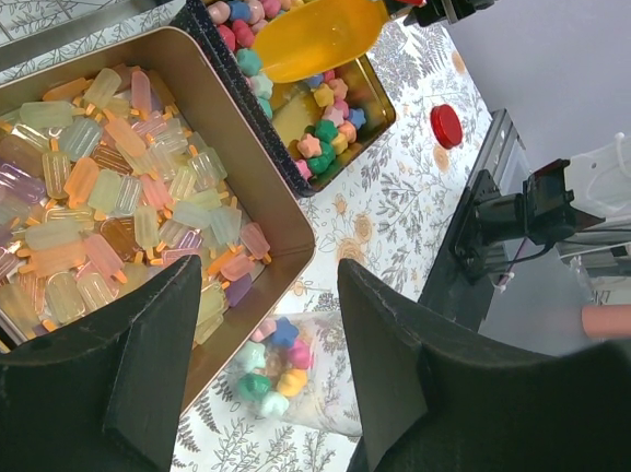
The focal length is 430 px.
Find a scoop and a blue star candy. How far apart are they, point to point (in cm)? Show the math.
Scoop: at (320, 35), depth ≈ 37.6 cm
Blue star candy: at (284, 335), depth ≈ 30.9 cm
Gap across the image ≈ 24.8 cm
Depth gap = 37.6 - 30.9 = 6.7 cm
Total distance = √(gap across the image² + depth gap²) = √(24.8² + 6.7²) = 25.7 cm
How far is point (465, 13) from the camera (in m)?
0.293
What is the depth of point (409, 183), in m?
0.522
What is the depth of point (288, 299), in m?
0.358
